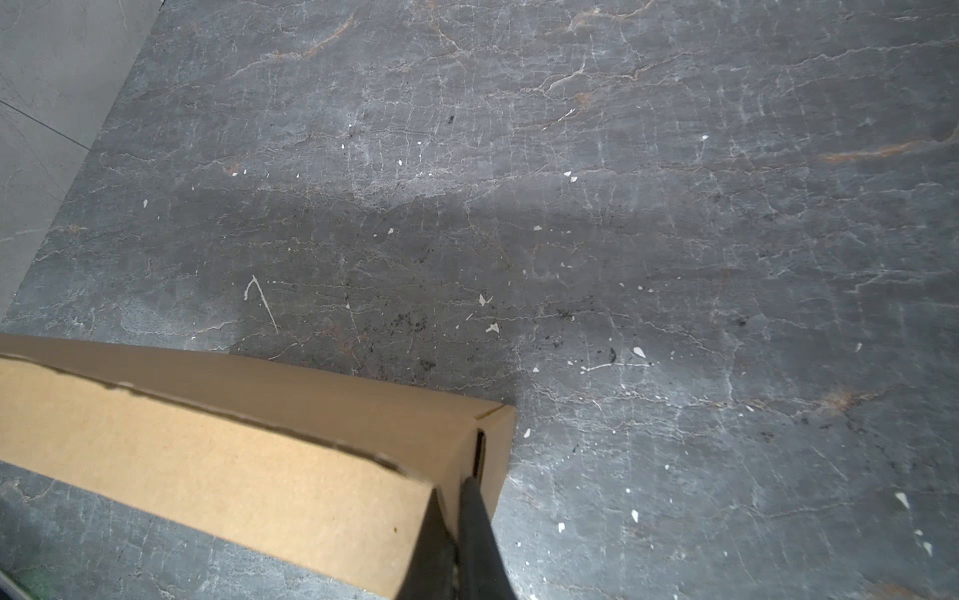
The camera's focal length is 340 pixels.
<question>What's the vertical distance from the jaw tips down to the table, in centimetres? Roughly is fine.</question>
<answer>18</answer>
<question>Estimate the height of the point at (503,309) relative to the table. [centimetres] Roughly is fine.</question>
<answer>0</answer>
